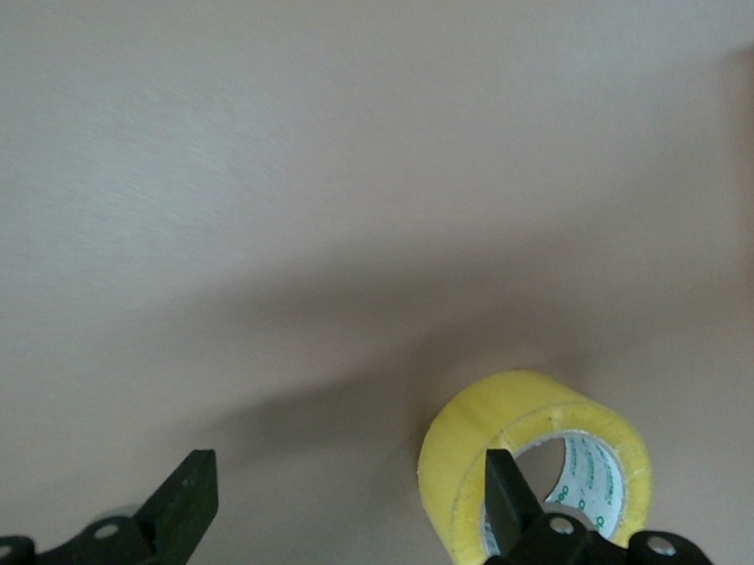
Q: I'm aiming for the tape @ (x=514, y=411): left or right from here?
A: right
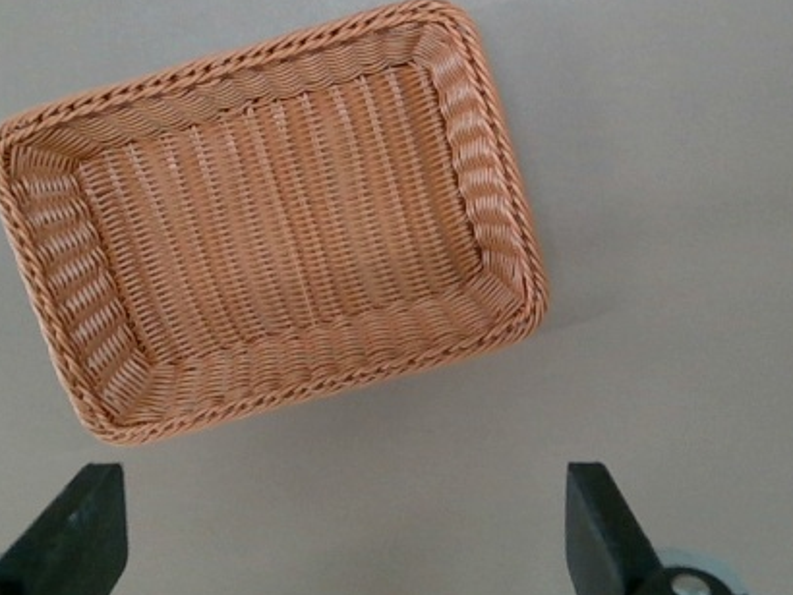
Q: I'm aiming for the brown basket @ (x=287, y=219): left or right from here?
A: left
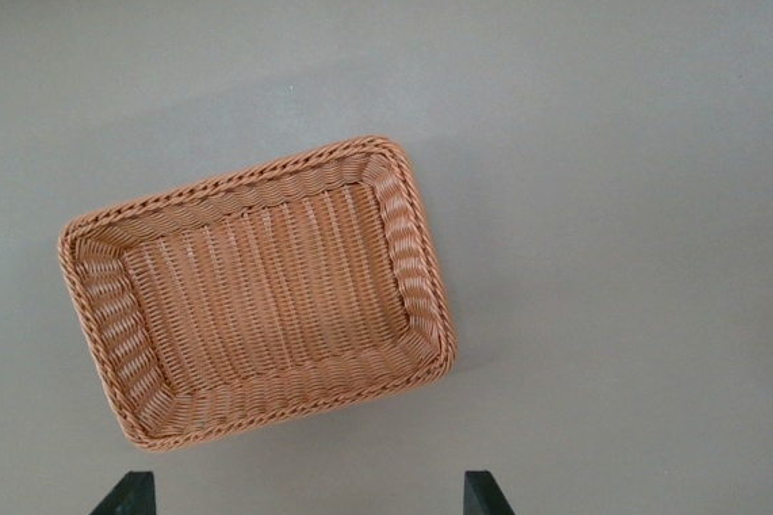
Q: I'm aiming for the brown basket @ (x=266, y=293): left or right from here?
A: left
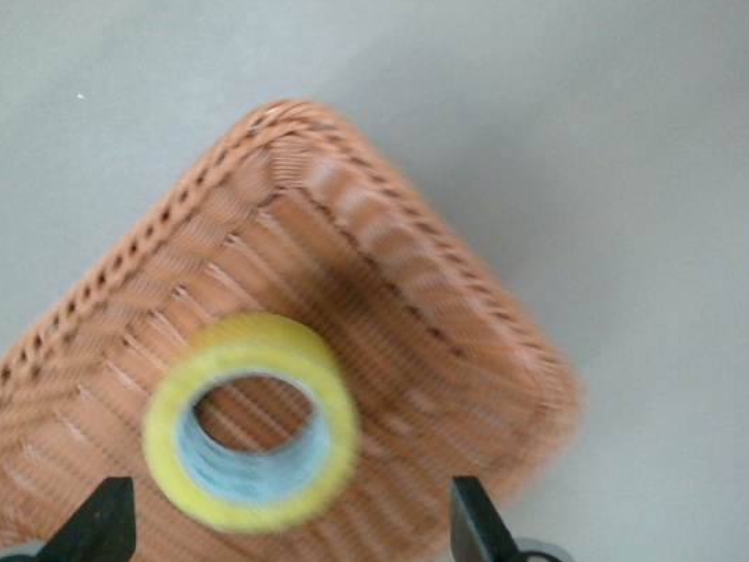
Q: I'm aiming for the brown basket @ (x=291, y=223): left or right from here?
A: left
